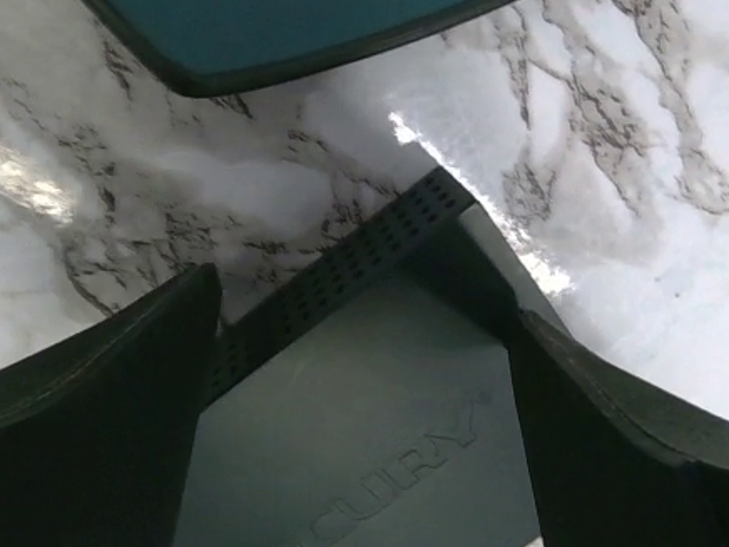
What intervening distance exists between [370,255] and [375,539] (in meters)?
0.076

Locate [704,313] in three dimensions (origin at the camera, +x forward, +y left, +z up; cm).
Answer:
(19.6, -10.4, -1.2)

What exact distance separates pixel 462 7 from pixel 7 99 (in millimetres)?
93

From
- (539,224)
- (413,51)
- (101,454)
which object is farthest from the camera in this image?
(539,224)

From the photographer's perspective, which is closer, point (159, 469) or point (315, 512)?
point (159, 469)

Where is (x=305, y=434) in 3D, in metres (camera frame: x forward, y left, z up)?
(0.151, 0.013, -0.036)

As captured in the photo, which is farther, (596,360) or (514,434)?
(514,434)

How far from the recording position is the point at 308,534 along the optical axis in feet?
0.540

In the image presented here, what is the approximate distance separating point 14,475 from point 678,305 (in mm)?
178

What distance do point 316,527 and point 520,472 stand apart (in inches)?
2.12

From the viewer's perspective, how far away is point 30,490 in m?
0.076

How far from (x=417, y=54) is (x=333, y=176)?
0.111 ft

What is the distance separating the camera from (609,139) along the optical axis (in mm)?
164

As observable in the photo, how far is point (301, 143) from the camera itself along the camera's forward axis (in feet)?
0.487

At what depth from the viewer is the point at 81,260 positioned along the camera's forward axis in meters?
0.150

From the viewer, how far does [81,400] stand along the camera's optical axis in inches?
3.58

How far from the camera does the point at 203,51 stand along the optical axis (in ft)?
0.375

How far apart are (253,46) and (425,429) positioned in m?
0.095

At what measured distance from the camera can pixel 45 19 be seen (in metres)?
0.127

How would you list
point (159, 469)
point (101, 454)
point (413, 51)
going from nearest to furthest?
point (101, 454)
point (159, 469)
point (413, 51)

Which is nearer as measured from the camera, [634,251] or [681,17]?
[681,17]

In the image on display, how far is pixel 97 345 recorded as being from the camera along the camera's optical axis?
0.106 meters

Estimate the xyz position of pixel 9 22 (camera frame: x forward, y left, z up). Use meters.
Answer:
(0.126, 0.069, 0.049)
